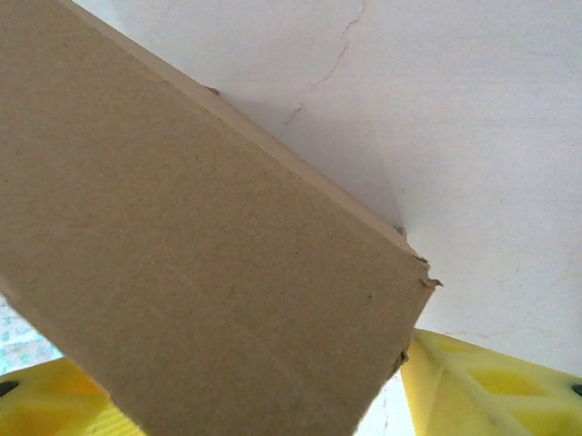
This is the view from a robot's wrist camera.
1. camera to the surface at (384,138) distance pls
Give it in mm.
211 mm
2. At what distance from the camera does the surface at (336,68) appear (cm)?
21.4 cm
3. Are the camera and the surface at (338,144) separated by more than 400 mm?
nope
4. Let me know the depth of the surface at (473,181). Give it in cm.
19.9 cm
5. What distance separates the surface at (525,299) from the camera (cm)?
19.9 cm
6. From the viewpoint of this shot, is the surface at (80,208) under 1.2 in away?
nope
